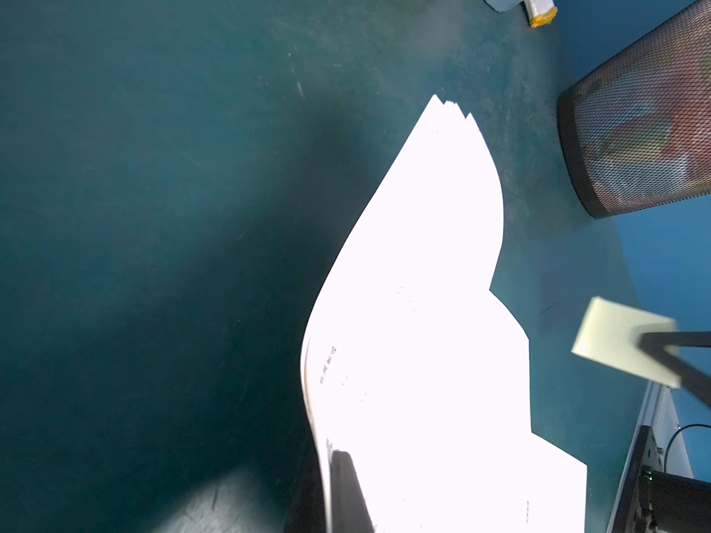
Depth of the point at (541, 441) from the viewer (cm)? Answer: roughly 25.5 cm
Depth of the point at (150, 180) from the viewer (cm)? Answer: roughly 10.8 cm
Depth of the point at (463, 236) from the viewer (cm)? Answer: roughly 20.4 cm
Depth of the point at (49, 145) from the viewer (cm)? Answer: roughly 9.2 cm
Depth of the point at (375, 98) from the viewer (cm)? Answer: roughly 19.1 cm
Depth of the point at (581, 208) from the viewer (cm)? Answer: roughly 40.4 cm
